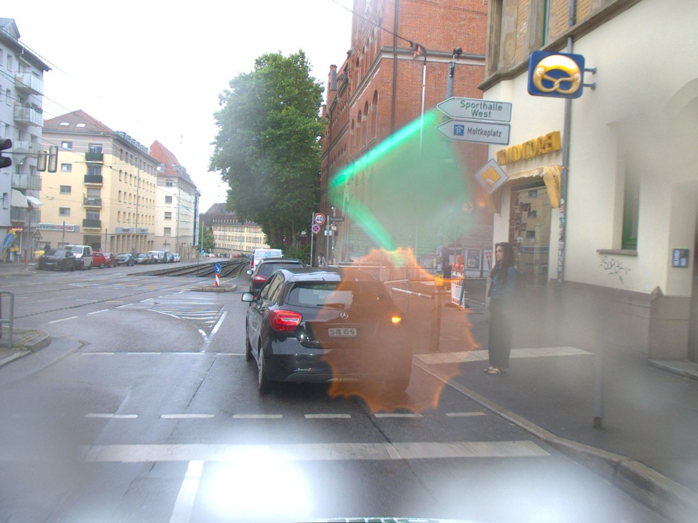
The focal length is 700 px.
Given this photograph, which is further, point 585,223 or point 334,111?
point 334,111

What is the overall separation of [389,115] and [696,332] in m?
29.5

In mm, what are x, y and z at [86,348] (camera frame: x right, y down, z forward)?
(-4445, 1410, 11905)

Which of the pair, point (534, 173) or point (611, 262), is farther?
point (534, 173)

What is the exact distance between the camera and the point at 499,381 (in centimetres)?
917

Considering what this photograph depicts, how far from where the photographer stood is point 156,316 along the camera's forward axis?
57.8 feet

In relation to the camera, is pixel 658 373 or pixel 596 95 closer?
pixel 658 373

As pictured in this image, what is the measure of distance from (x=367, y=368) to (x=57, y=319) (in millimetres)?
11417

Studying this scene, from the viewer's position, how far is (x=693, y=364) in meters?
9.22

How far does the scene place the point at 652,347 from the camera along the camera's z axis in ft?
31.3

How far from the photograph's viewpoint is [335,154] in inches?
2914

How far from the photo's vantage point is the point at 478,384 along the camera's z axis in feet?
28.9

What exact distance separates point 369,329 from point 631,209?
5.59m

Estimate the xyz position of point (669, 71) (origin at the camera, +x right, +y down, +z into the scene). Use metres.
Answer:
(4.33, -2.45, 9.51)

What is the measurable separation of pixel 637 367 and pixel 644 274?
131 cm

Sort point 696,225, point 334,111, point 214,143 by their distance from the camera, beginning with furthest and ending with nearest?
point 334,111, point 214,143, point 696,225

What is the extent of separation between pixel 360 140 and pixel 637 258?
38.6 meters

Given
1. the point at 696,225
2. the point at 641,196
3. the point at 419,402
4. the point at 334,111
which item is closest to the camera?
the point at 419,402

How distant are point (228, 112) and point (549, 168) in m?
53.7

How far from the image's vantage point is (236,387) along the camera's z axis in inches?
334

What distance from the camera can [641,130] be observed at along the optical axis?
35.0 ft

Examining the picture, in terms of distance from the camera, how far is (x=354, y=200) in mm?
48148

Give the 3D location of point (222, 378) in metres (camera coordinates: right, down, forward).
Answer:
(-1.59, 1.41, 8.88)
